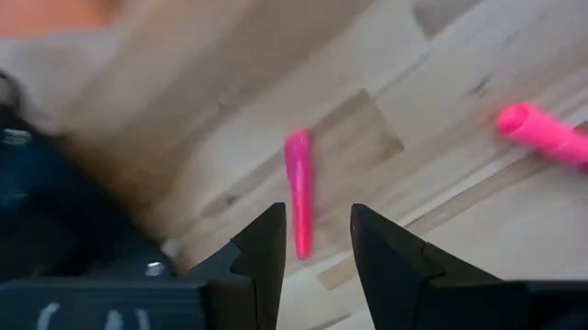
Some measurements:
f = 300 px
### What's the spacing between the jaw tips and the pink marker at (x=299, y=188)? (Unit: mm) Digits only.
75

